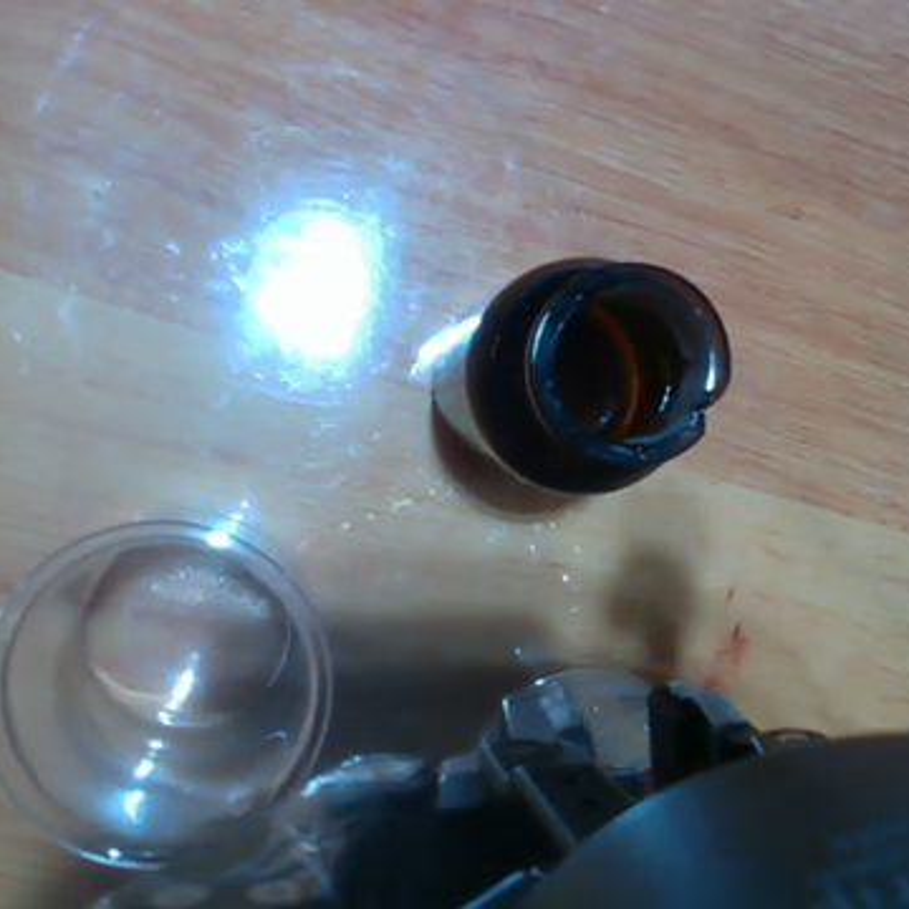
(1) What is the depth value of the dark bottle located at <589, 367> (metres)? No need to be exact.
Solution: around 0.24 metres
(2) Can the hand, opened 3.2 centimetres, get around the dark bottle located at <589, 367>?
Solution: no
